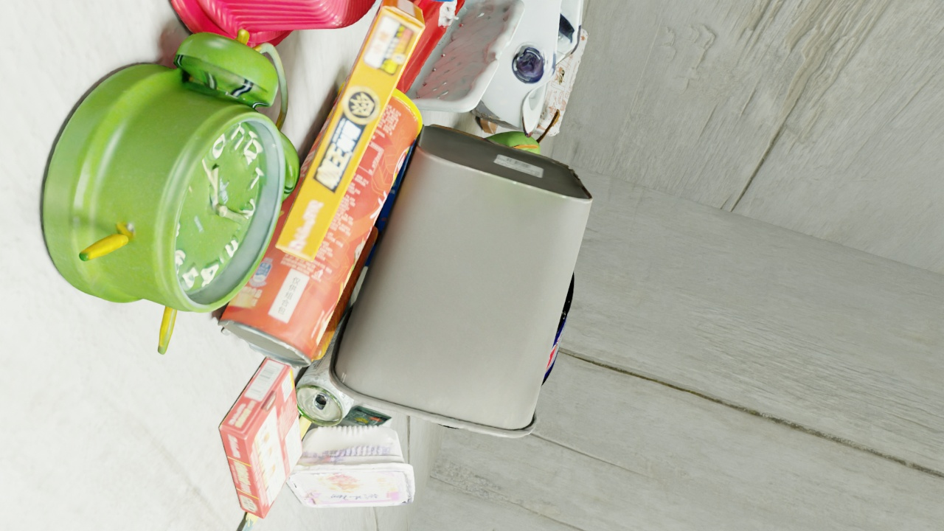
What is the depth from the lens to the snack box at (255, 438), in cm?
59.7
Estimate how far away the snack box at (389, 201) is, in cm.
75.6
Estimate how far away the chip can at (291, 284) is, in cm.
50.4
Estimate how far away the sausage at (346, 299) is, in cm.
68.0
